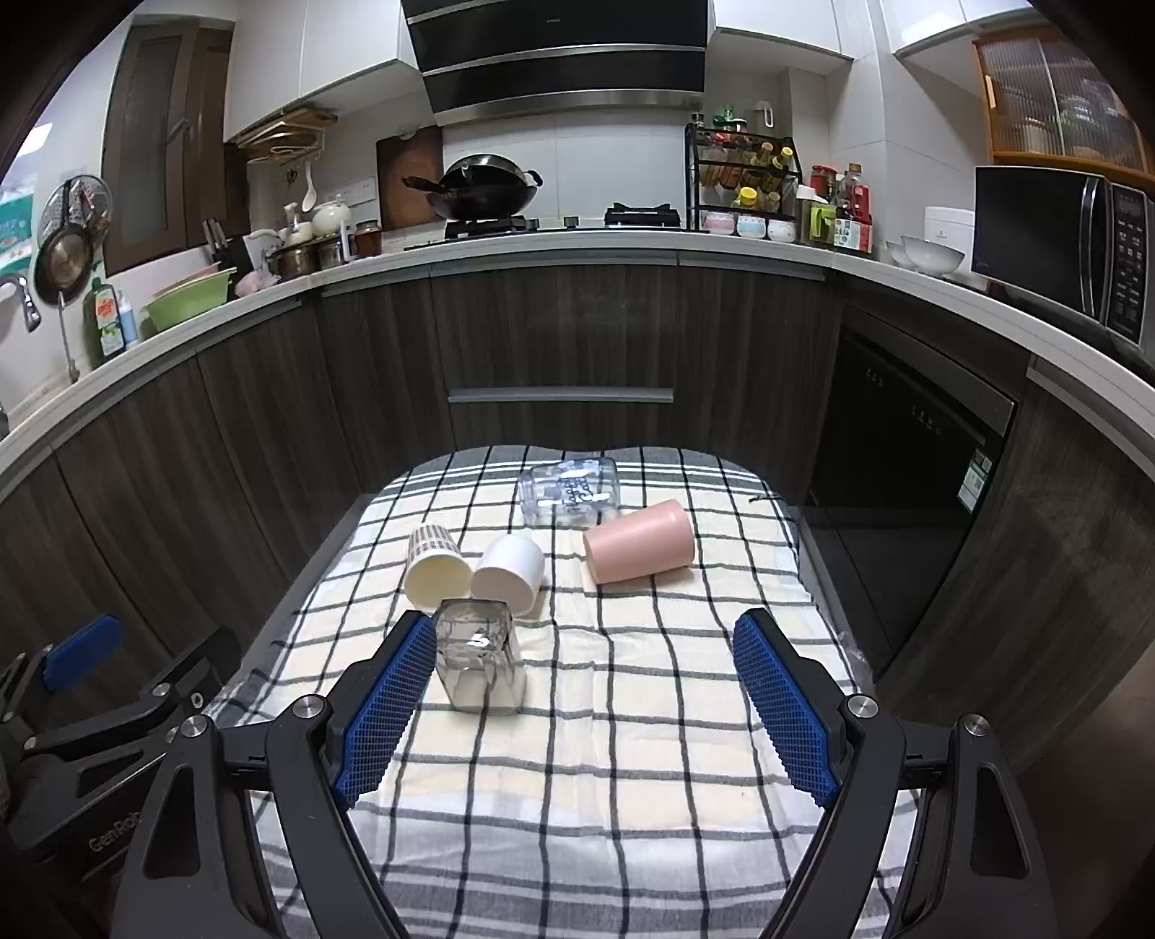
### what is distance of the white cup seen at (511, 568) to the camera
40.5 cm

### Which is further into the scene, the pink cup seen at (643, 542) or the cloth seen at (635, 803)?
the pink cup

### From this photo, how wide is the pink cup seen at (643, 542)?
6.6 cm

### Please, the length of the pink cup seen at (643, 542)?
11.1 cm

